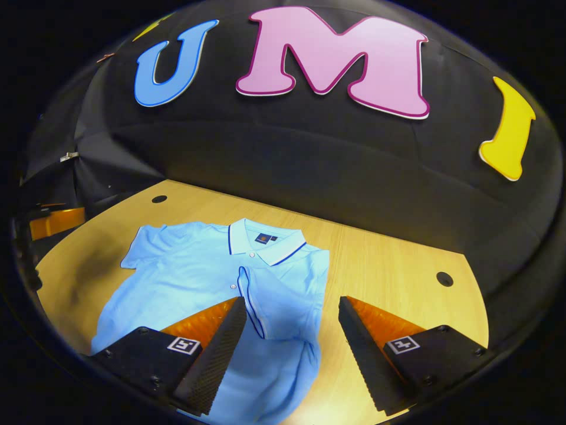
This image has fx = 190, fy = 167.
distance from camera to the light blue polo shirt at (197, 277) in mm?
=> 278 millimetres.
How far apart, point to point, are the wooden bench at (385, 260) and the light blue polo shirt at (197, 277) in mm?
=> 369 millimetres.
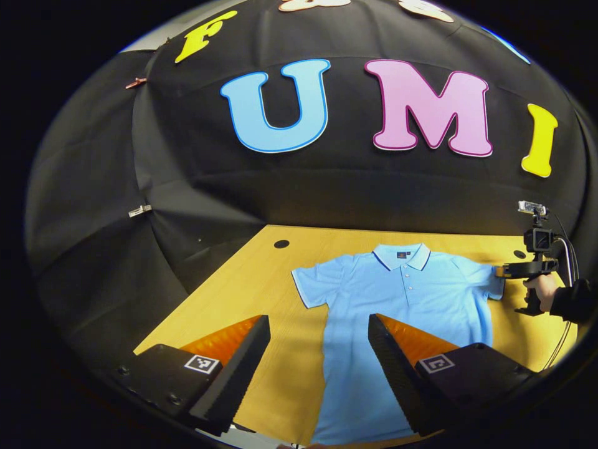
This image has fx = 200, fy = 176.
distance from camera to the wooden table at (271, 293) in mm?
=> 456 millimetres.
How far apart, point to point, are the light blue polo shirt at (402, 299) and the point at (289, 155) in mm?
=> 512 millimetres.
